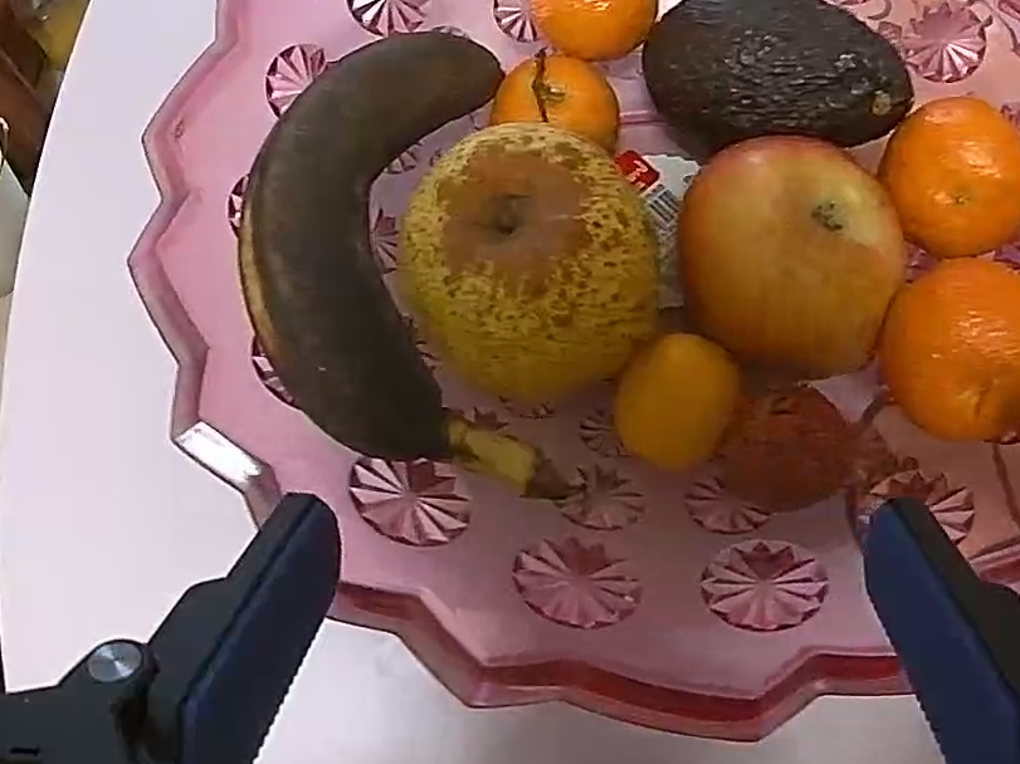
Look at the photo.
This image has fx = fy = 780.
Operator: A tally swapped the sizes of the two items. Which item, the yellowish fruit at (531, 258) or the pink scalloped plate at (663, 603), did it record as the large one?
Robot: The yellowish fruit
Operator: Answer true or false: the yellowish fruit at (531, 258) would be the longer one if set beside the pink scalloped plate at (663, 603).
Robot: False
